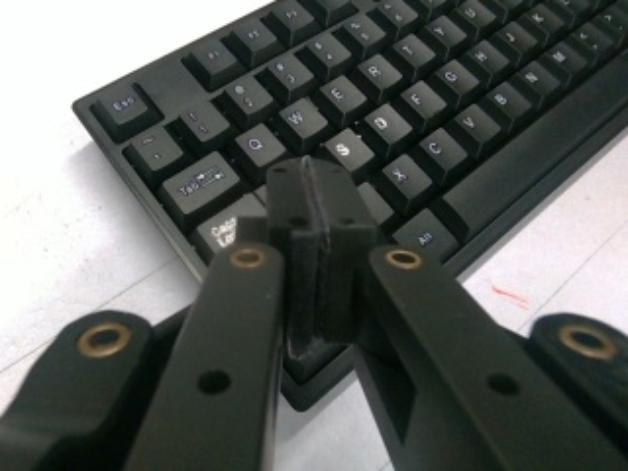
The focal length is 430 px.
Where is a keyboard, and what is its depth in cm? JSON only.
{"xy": [464, 97], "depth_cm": 15.9}
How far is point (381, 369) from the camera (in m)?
0.072
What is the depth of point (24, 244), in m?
0.144
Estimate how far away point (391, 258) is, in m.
0.073
